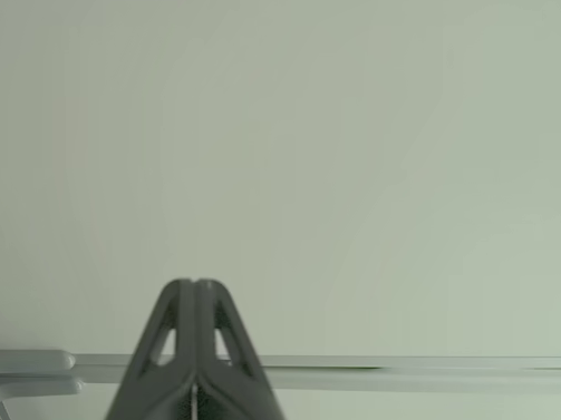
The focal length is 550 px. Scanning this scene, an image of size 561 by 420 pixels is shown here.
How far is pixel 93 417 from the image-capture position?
86.5cm

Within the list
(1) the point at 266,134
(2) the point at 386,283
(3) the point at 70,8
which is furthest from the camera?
(2) the point at 386,283

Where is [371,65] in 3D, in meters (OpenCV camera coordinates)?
(0.094, -0.153, 0.651)

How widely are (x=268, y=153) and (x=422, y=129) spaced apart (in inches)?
6.97

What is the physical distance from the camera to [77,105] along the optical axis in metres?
0.635

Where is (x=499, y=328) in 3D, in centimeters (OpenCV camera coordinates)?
(32.1, 17.7, 85.7)

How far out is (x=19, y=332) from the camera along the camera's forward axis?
78.4 cm

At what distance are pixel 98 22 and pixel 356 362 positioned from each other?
23.96 inches

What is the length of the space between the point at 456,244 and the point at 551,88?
0.209 meters

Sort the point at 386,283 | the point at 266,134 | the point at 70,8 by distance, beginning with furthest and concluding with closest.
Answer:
the point at 386,283, the point at 266,134, the point at 70,8

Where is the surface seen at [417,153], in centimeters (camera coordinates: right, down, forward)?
(15.8, -6.4, 70.6)

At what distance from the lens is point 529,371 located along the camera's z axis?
2.966ft

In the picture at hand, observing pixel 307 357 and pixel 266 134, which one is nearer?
pixel 266 134

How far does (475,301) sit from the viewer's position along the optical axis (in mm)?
829

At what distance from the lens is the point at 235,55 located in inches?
24.81

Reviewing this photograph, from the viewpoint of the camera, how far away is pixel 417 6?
0.626m

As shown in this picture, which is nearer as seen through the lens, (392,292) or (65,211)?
(65,211)

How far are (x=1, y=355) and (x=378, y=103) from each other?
67.0cm

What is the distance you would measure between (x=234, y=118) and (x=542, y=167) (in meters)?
0.373

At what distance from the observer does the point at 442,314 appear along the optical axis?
0.835 metres

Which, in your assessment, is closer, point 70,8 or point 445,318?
point 70,8

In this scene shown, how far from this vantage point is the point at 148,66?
625 millimetres

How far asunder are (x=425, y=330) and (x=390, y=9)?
17.94 inches
